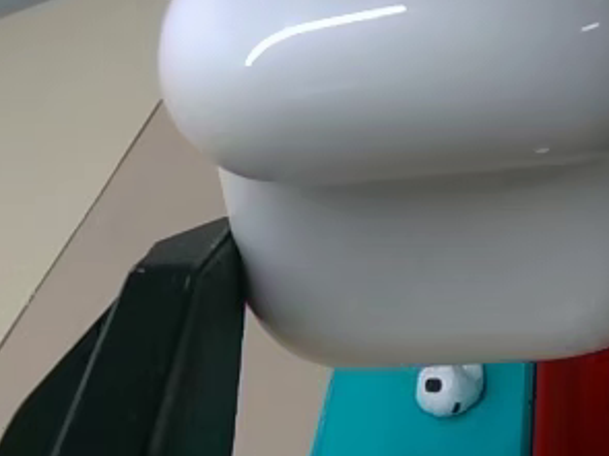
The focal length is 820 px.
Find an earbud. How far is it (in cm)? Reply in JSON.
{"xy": [446, 388], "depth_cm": 21.0}
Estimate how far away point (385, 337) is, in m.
0.094
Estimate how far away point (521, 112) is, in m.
0.069
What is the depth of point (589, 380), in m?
0.203
